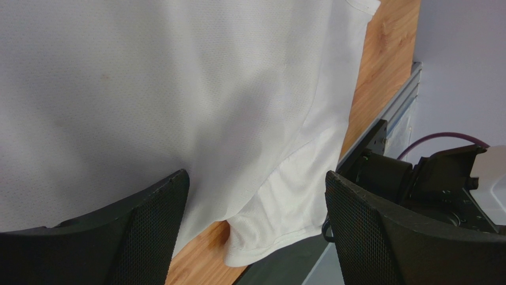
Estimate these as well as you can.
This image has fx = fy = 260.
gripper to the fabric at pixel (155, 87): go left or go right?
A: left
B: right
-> A
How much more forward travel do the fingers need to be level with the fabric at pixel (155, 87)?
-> 2.1 cm
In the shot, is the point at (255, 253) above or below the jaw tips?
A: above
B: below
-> B
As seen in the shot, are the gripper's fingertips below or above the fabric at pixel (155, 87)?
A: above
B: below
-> B
